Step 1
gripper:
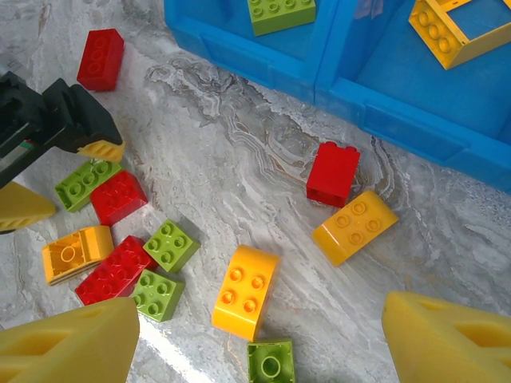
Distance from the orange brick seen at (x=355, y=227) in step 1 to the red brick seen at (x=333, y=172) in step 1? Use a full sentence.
The distance of the red brick seen at (x=333, y=172) in step 1 from the orange brick seen at (x=355, y=227) in step 1 is about 4.4 cm.

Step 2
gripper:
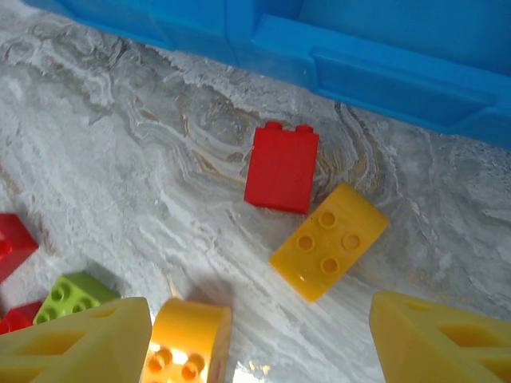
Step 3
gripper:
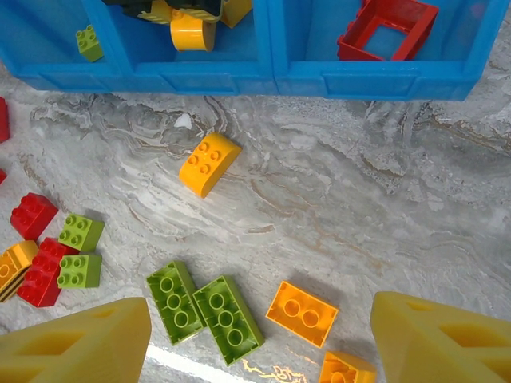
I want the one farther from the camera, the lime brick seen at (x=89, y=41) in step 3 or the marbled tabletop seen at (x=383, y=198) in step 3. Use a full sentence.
Of the lime brick seen at (x=89, y=41) in step 3 and the marbled tabletop seen at (x=383, y=198) in step 3, the one with the larger depth is the lime brick.

